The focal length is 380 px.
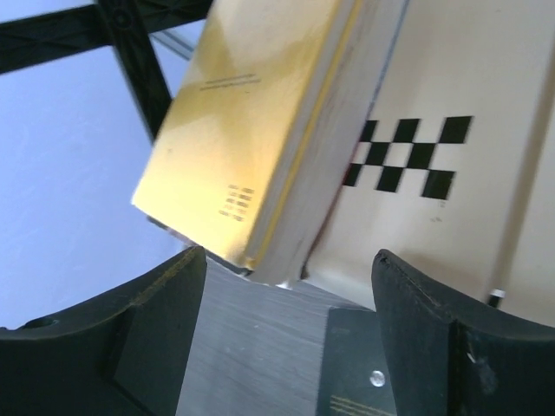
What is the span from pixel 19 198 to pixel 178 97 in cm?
51.3

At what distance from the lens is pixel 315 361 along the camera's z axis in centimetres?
44.1

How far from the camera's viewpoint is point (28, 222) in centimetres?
64.5

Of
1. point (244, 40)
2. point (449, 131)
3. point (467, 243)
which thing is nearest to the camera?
point (467, 243)

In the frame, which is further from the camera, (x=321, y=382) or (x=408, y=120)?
(x=321, y=382)

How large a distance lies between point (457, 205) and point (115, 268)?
713mm

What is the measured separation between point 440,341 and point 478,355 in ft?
0.06

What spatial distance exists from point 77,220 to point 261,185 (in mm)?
634

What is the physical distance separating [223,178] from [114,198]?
1.993ft

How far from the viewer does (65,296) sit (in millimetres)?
682

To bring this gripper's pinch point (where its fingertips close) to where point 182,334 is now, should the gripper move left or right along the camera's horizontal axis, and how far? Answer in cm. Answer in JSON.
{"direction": "left", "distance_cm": 3.5}

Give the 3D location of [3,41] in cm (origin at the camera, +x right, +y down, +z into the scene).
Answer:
(-16.9, -10.3, 23.8)

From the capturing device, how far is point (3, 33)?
23.6 centimetres

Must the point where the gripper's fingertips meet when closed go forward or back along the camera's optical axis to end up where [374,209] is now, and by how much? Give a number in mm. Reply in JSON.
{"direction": "forward", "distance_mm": 24}

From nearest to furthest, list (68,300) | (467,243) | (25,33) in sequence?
(467,243)
(25,33)
(68,300)

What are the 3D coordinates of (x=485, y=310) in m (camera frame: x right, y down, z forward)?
(0.048, 0.024, 0.083)

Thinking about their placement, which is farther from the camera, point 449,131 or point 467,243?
point 449,131

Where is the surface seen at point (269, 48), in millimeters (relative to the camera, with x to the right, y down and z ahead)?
(-4, -84, 199)

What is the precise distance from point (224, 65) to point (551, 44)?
0.17 meters

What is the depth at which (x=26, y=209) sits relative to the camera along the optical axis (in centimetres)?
64.3

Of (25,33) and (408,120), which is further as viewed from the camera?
(25,33)

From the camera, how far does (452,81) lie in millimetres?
163

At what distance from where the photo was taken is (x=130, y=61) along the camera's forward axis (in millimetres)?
269

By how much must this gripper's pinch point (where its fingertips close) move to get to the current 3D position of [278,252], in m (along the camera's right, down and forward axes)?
(-0.004, 0.001, 0.023)

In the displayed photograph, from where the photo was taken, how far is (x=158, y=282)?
0.349 ft

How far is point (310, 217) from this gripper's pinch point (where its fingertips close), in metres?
0.04

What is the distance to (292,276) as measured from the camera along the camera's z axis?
18.4 centimetres
